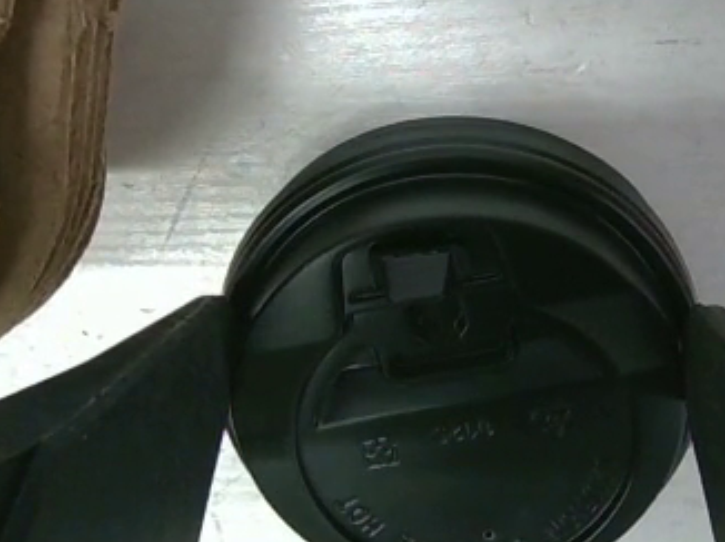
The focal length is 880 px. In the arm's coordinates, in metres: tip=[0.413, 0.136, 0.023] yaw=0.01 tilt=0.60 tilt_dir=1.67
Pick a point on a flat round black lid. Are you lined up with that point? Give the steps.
Flat round black lid: pixel (457, 440)
Spot straight below the gripper: (456, 324)
Gap right in the picture: about 0.001 m
Gap up in the picture: about -0.018 m
Picture right, in the arm's axes = (cos(yaw), sin(yaw)) = (cos(0.01), sin(0.01)) = (1.000, 0.010)
Picture up, in the arm's axes = (-sin(yaw), cos(yaw)) = (-0.010, 1.000)
Move = gap right * picture right + gap up * picture up = 0.001 * (1.000, 0.010) + (-0.018) * (-0.010, 1.000) = (0.001, -0.018) m
Goal = tip + move = (0.413, 0.136) + (0.001, -0.018) = (0.414, 0.118) m
Length of the move = sqrt(0.001^2 + (-0.018)^2) = 0.018 m
Lined up (within 0.02 m)? 0.018 < 0.02, so yes
